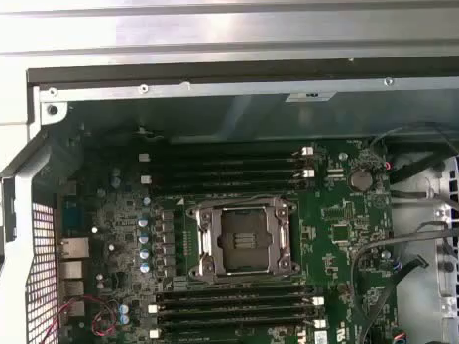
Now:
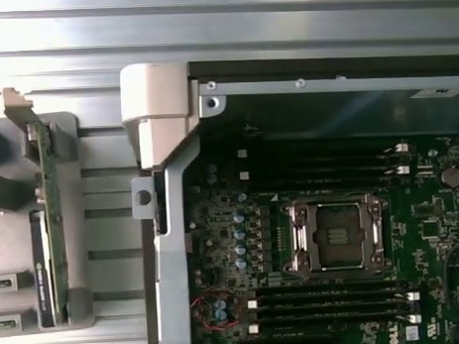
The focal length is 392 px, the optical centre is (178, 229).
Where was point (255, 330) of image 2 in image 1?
[155, 335]
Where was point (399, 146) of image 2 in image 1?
[304, 149]
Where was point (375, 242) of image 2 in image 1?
[282, 246]
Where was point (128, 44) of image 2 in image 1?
[41, 47]
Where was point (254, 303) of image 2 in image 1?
[154, 308]
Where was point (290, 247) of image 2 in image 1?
[196, 251]
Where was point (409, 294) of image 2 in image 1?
[314, 299]
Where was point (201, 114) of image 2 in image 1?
[42, 121]
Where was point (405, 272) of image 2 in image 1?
[315, 276]
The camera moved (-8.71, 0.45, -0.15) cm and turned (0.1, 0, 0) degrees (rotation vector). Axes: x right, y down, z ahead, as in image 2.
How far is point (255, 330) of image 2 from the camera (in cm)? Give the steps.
Match in image 1: (155, 335)
Lens distortion: small
With the camera's turn undone = (155, 335) rotated by (-0.1, 0, 0) degrees = (155, 336)
Parallax in x = 155 - 255 = -100 px
Pixels from centre = 155 - 178 = -23 px
Depth = (focal length * move right - pixels from centre * move ahead) / parallax = (392 * (-8.71) - (-23) * (-0.15)) / (-100) = (-3414.32 - 3.45) / (-100) = -3417.77 / (-100) = 34.2 cm
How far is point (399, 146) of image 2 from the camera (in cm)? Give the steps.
Match in image 1: (304, 149)
Lens distortion: small
With the camera's turn undone = (304, 149) rotated by (-0.1, 0, 0) degrees = (304, 150)
Parallax in x = 304 - 399 = -95 px
Pixels from centre = 304 - 178 = 126 px
Depth = (focal length * move right - pixels from centre * move ahead) / parallax = (392 * (-8.71) - 126 * (-0.15)) / (-95) = (-3414.32 - (-18.9)) / (-95) = -3395.42 / (-95) = 35.7 cm
